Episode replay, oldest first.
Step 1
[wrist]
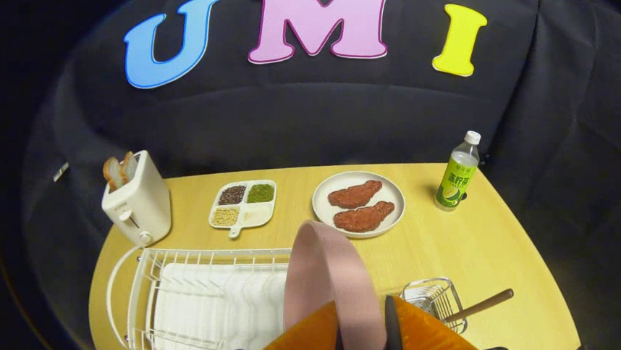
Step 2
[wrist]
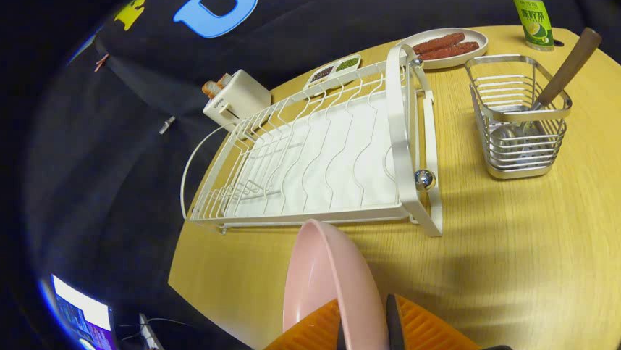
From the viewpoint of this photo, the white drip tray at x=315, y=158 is 14.4 inches away.
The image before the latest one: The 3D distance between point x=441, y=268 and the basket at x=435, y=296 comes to 3.6 inches.
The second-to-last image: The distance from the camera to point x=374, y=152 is 27.2 inches.
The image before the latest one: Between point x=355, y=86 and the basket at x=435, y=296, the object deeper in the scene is point x=355, y=86.
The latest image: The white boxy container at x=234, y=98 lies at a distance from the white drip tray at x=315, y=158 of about 12.6 inches.
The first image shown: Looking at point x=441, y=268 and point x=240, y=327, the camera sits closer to point x=240, y=327.
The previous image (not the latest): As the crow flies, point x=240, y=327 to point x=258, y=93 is 21.9 inches.
